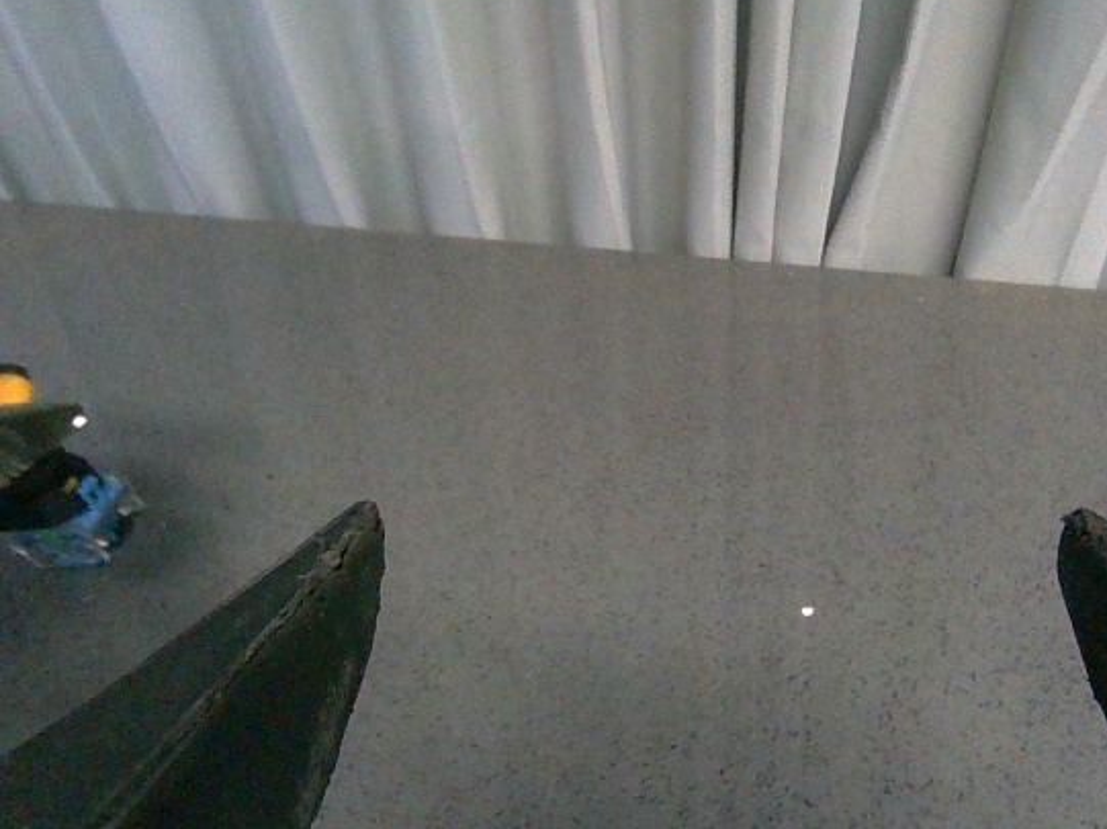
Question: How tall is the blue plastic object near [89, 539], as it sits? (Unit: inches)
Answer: approx. 2.2 in

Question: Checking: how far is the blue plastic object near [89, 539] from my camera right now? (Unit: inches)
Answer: approx. 15.1 in

